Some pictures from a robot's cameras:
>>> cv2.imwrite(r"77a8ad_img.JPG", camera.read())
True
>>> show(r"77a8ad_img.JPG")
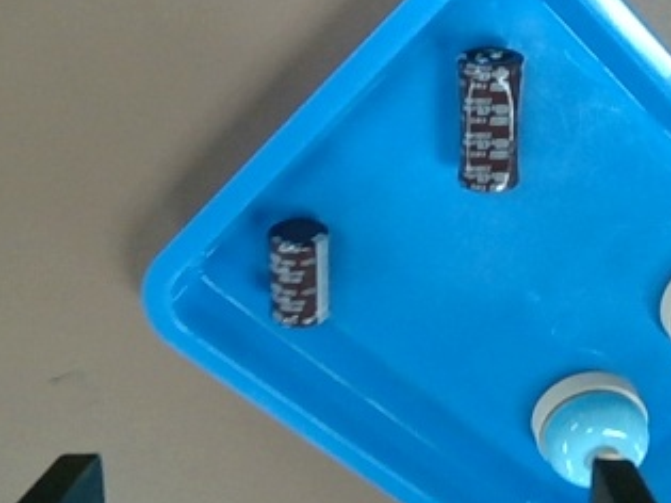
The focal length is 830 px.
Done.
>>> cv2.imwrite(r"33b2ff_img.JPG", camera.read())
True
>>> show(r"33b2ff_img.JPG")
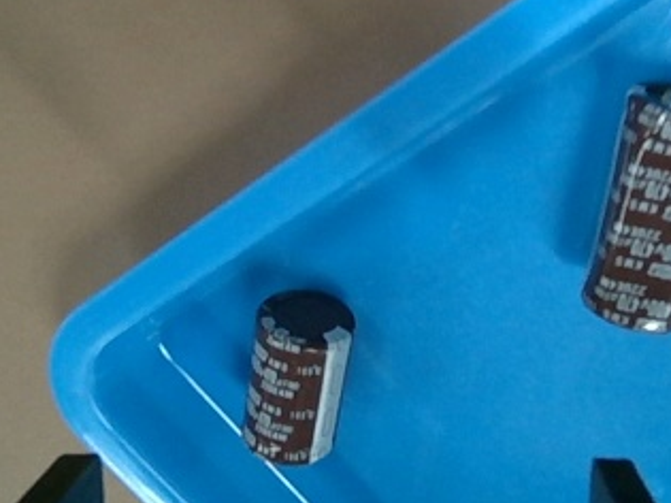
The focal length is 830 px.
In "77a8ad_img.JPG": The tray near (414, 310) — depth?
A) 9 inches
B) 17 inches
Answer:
B)
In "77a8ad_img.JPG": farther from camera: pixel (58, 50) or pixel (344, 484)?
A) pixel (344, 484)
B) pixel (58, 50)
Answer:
A)
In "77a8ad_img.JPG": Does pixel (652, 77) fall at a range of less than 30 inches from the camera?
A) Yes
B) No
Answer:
A)
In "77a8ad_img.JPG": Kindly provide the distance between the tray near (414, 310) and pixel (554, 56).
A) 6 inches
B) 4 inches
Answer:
A)
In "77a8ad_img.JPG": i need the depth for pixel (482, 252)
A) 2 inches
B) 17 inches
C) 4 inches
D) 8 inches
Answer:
B)
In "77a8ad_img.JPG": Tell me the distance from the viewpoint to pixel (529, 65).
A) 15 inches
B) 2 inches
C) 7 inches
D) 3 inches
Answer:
A)
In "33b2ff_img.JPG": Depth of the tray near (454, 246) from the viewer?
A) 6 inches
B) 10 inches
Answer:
B)
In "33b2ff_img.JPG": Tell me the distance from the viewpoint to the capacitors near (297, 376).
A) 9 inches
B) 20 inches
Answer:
A)
